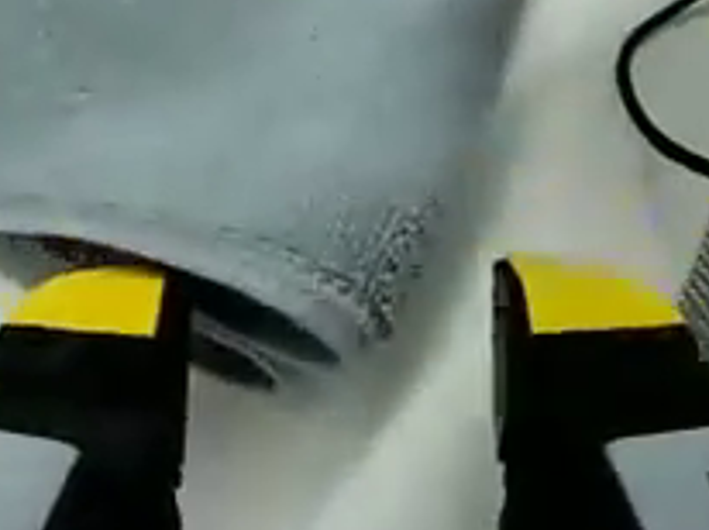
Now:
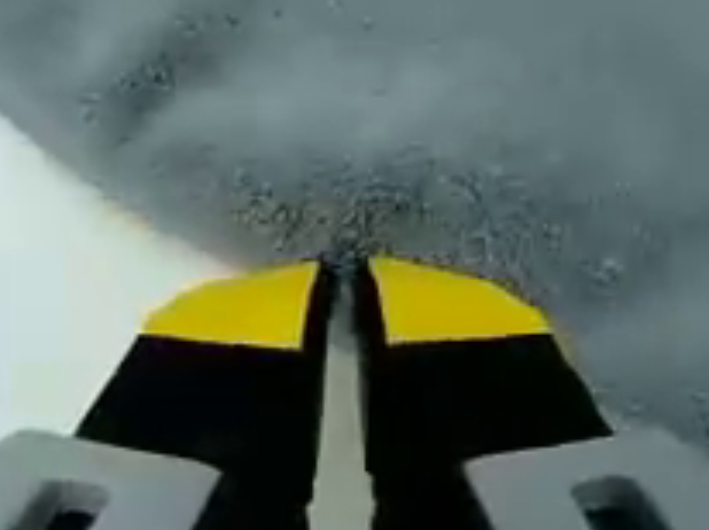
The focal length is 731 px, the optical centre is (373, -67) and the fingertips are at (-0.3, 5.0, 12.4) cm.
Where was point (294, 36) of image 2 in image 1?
[6, 45]
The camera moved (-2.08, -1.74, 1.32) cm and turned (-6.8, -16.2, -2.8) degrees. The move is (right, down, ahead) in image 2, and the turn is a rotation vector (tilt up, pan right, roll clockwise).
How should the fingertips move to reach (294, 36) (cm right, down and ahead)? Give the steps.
Same point in image 1: (6, 45)
Lens distortion: too large to triangulate
Depth by eye ~ 14.7 cm
Right of the camera = (x - centre x) * depth / focal length = (294 - 373) * 14.7 / 731 = -1.6 cm
Down from the camera = (y - centre y) * depth / focal length = (36 - (-67)) * 14.7 / 731 = 2.1 cm
Offset = (right, down, depth) - fingertips = (-1.6, 2.1, 14.7) - (-0.3, 5.0, 12.4) = (-1.3, -2.9, 2.3) cm
Between the fingers? no
